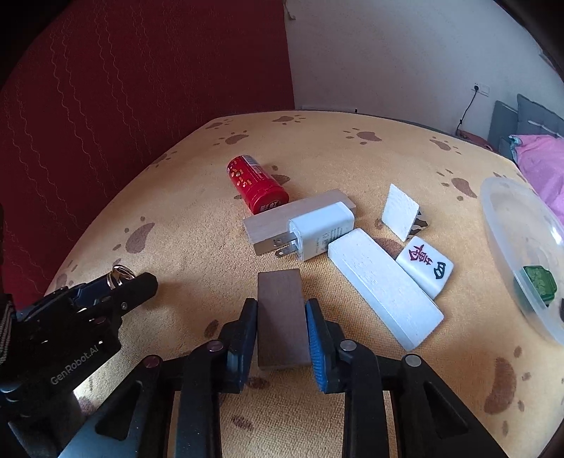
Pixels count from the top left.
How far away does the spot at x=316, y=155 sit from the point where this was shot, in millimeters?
255 millimeters, roughly.

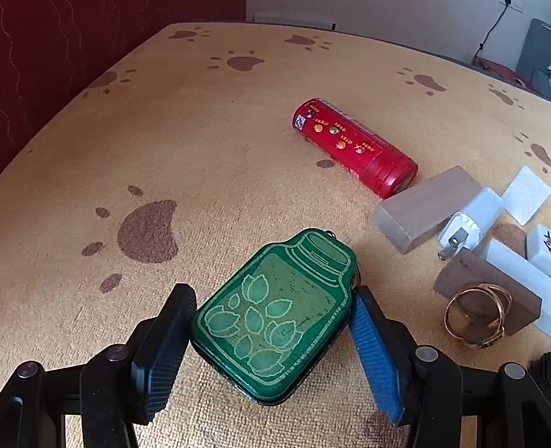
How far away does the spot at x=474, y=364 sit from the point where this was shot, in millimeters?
127 millimeters, roughly.

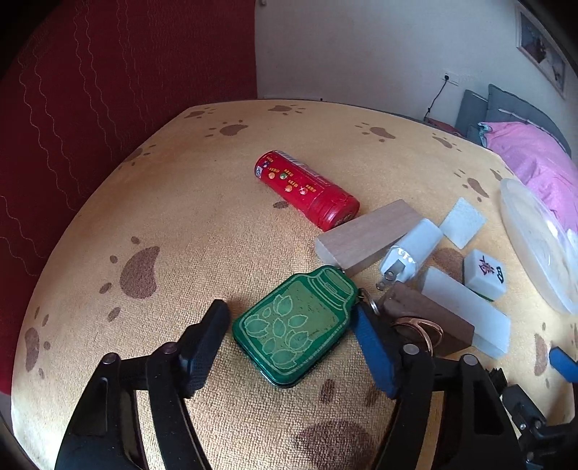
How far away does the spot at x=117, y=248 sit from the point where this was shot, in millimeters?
145 millimeters, roughly.

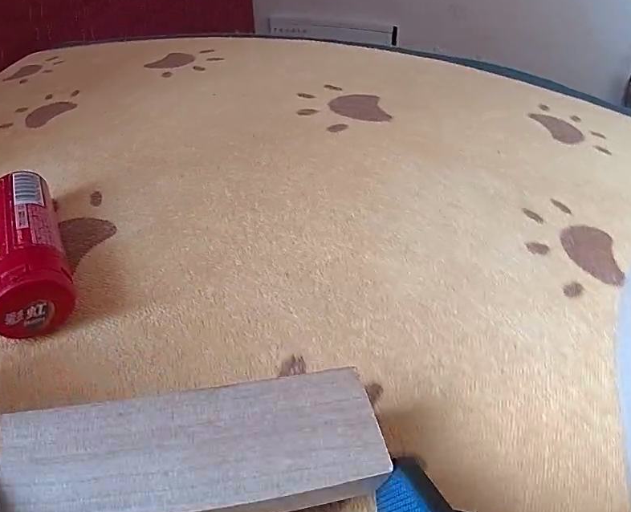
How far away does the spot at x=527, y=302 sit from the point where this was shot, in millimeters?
187 millimeters, roughly.

